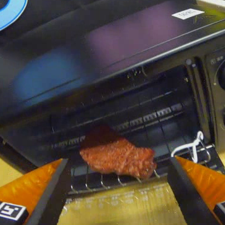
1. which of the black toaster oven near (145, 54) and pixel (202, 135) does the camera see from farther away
pixel (202, 135)
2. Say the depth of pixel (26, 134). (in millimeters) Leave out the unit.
275
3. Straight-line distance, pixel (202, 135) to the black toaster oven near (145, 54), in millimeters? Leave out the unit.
127
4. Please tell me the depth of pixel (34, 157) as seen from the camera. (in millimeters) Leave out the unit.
266
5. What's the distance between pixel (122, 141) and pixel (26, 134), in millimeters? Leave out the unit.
145
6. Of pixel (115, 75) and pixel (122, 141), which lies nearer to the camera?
pixel (115, 75)
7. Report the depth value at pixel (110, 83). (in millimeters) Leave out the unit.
151
